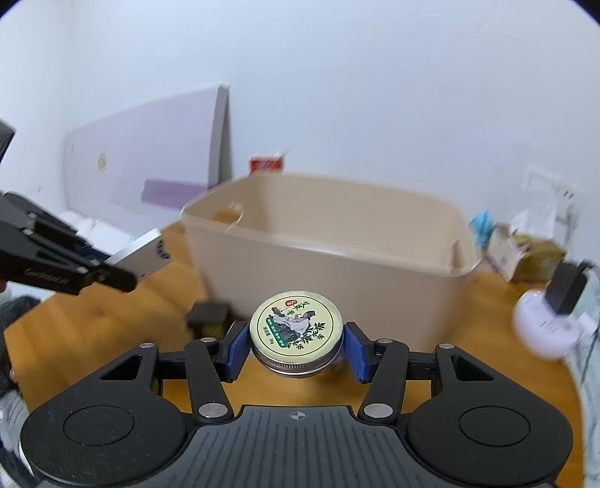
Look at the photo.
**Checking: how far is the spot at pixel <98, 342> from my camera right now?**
roughly 26.2 cm

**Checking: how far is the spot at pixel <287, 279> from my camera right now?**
roughly 23.4 cm

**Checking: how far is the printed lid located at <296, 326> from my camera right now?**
roughly 12.6 cm

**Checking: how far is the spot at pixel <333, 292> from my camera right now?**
roughly 22.3 cm

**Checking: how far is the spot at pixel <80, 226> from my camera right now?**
roughly 118.6 cm

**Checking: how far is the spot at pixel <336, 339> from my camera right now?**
roughly 11.9 cm

